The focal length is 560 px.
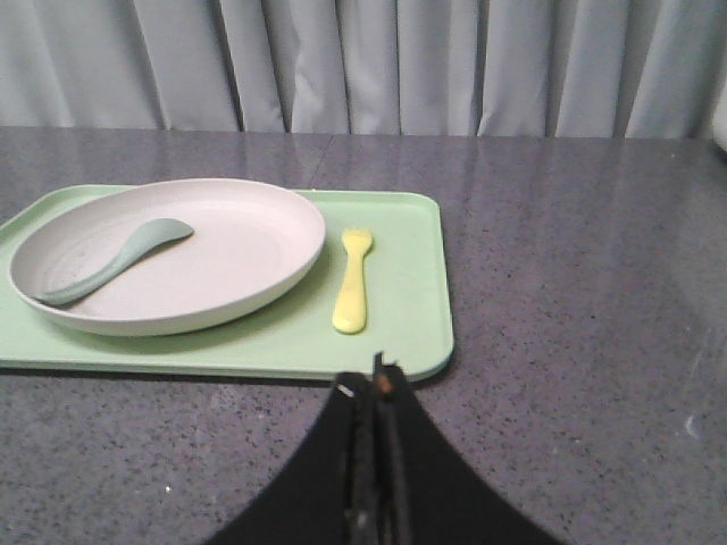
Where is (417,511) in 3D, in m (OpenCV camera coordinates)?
(0.007, 0.030, 0.066)

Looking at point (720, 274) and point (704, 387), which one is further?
point (720, 274)

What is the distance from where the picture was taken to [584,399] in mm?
317

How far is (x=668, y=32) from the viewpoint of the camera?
2.141 ft

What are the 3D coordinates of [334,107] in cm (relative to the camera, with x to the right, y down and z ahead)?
(-3.4, -20.4, 75.1)

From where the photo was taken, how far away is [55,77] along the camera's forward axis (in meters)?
0.767

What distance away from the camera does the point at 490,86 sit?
0.721m

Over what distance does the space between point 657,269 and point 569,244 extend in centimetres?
6.8

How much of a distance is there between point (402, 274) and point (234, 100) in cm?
45.5

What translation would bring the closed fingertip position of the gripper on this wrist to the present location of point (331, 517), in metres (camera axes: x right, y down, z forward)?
(-0.006, -0.002, -0.051)

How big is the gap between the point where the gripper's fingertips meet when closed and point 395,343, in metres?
0.242

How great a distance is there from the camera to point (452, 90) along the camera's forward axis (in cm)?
73.7

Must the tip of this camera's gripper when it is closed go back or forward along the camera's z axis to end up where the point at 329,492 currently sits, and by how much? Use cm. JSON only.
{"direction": "back", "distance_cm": 4.5}

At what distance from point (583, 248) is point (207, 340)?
0.311m

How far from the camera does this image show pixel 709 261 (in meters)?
0.450

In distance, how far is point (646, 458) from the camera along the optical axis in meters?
0.281

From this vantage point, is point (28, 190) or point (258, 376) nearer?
point (258, 376)

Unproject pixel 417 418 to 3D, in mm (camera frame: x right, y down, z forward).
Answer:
(9, 26, 91)

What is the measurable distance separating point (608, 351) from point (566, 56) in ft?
1.535

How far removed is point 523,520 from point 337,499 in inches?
0.87

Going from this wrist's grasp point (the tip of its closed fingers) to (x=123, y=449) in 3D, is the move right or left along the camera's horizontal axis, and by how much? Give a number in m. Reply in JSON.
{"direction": "left", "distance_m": 0.124}

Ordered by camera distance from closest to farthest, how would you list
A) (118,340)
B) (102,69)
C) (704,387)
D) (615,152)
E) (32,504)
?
(32,504) < (704,387) < (118,340) < (615,152) < (102,69)

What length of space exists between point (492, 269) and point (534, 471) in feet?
0.635

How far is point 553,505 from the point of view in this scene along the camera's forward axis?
257mm

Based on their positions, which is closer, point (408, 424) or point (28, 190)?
point (408, 424)

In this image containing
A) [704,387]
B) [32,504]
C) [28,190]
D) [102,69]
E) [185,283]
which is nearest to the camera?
[32,504]

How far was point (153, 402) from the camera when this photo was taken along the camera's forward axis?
0.316 metres
